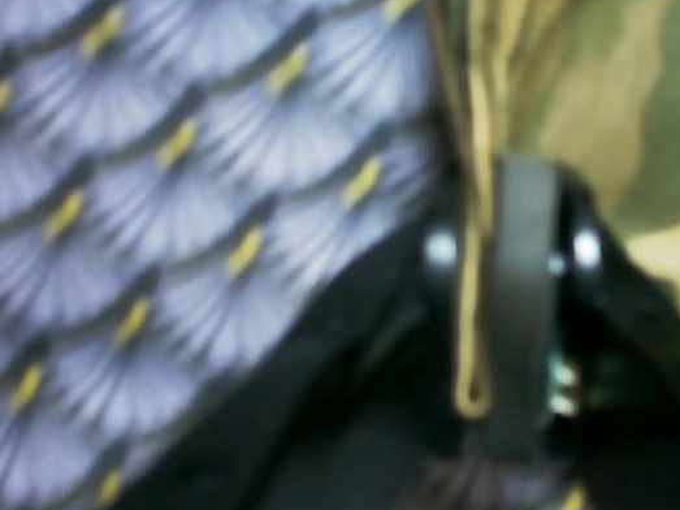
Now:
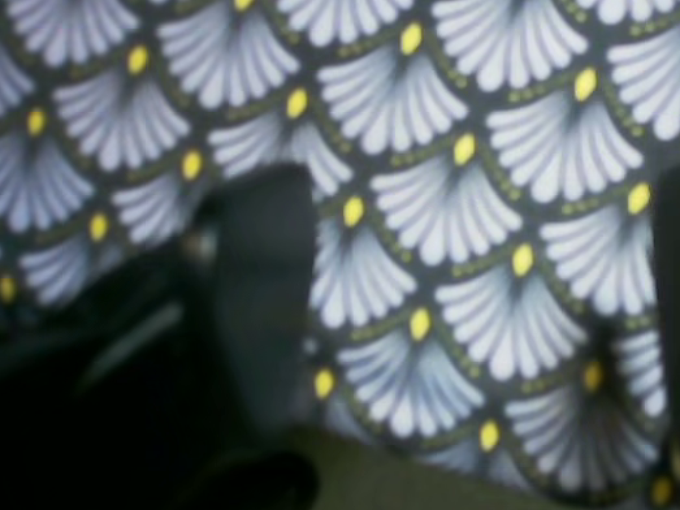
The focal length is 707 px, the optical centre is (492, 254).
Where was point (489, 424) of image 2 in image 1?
out of view
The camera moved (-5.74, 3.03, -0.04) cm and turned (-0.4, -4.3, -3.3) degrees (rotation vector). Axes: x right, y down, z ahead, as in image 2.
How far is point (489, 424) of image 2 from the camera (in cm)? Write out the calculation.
In image 1: out of view, so can't triangulate
Depth ~ 15.9 cm
